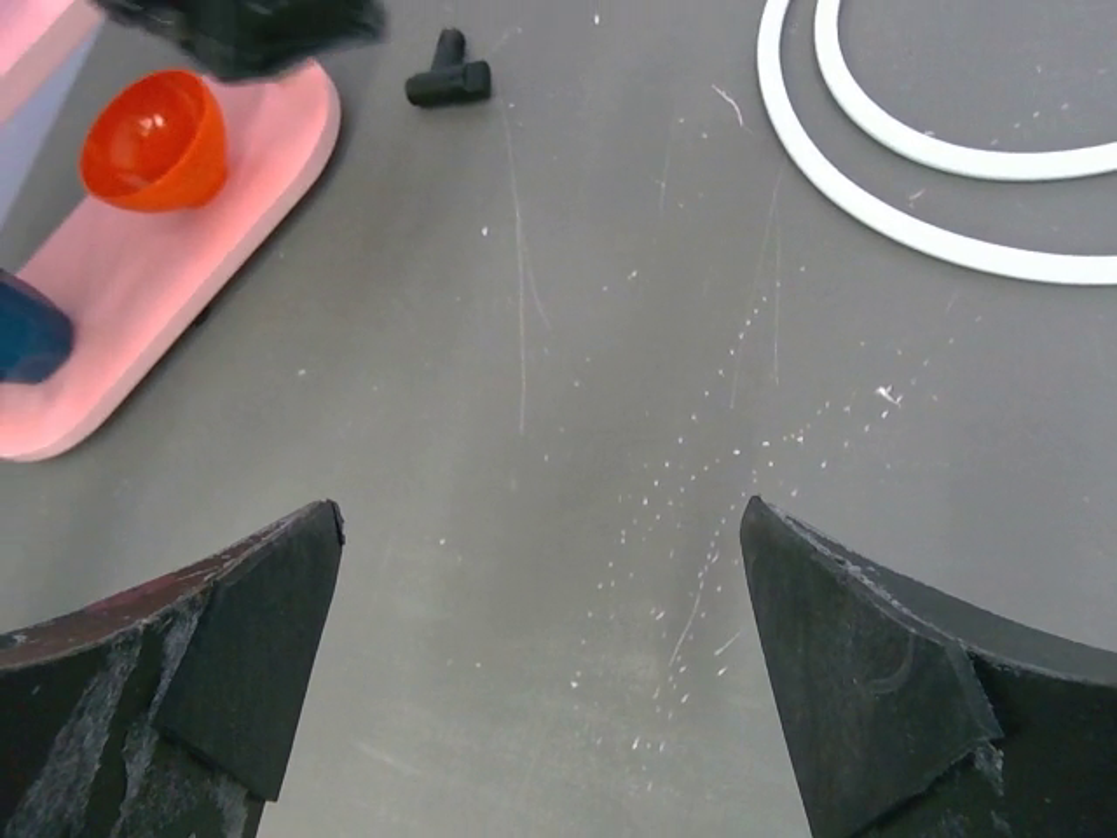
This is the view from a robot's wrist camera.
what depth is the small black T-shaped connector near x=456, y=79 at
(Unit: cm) 49.1
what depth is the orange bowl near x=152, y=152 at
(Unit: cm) 50.2
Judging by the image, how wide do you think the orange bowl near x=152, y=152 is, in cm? 10.5
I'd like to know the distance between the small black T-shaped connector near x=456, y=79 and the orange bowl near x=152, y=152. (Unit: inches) 9.2
